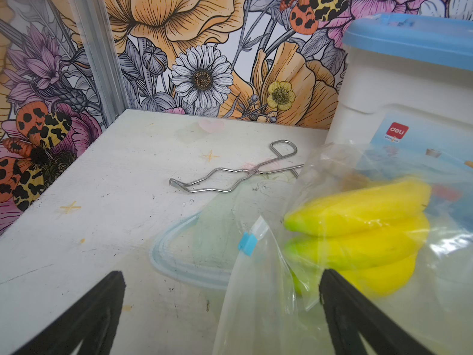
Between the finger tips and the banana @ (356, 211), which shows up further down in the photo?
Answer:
The finger tips
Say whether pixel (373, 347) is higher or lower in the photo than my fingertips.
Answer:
Lower
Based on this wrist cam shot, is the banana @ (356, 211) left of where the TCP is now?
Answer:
No
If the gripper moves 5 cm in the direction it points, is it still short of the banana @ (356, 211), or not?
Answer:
Yes
